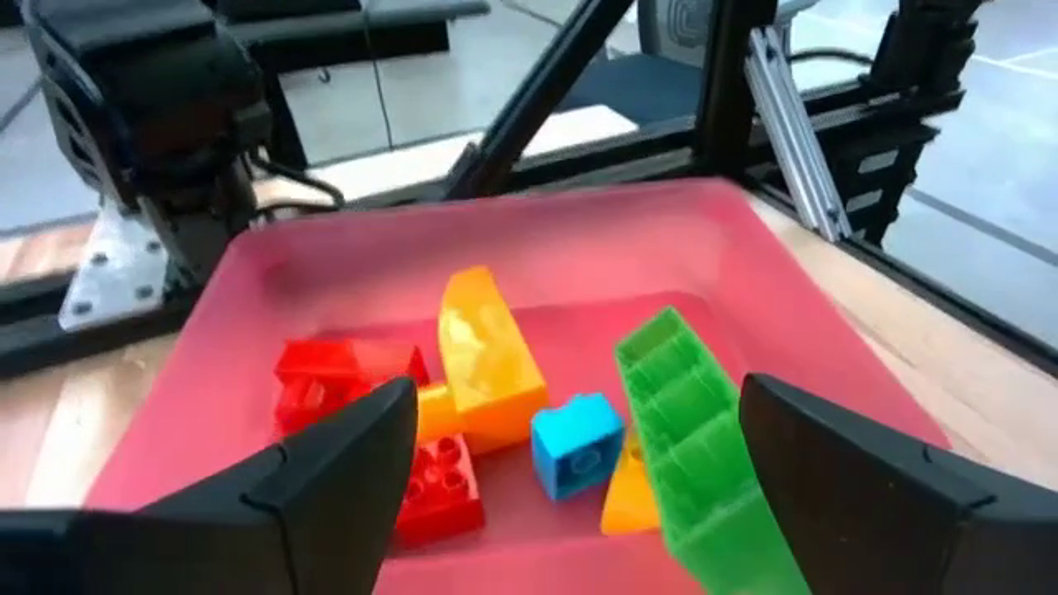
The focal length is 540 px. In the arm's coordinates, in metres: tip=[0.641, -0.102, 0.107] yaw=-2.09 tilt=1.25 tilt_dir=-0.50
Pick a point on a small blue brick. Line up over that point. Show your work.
Small blue brick: at (579, 430)
Where the gripper would land: (583, 553)
Error right in the image: about 0.002 m
Error up in the image: about 0.057 m
Image right, in the arm's axes = (cos(yaw), sin(yaw)) = (cos(-2.09), sin(-2.09)) = (-0.496, -0.868)
Image up, in the arm's axes = (-sin(yaw), cos(yaw)) = (0.868, -0.496)
Move = error right * image right + error up * image up = 0.002 * (-0.496, -0.868) + 0.057 * (0.868, -0.496) = (0.048, -0.030) m
Target = tip + move = (0.641, -0.102) + (0.048, -0.030) = (0.689, -0.132) m
Distance to move = sqrt(0.048^2 + (-0.030)^2) = 0.057 m
Lined up before moving (within 0.02 m)? 0.057 >= 0.02, so no
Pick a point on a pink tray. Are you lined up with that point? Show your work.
Pink tray: at (600, 255)
Where the gripper would land: (583, 553)
Error right in the image: about 0.022 m
Error up in the image: about 0.179 m
Image right, in the arm's axes = (cos(yaw), sin(yaw)) = (cos(-2.09), sin(-2.09)) = (-0.496, -0.868)
Image up, in the arm's axes = (-sin(yaw), cos(yaw)) = (0.868, -0.496)
Move = error right * image right + error up * image up = 0.022 * (-0.496, -0.868) + 0.179 * (0.868, -0.496) = (0.144, -0.108) m
Target = tip + move = (0.641, -0.102) + (0.144, -0.108) = (0.785, -0.210) m
Distance to move = sqrt(0.144^2 + (-0.108)^2) = 0.180 m
Lined up (within 0.02 m)? 0.180 >= 0.02, so no
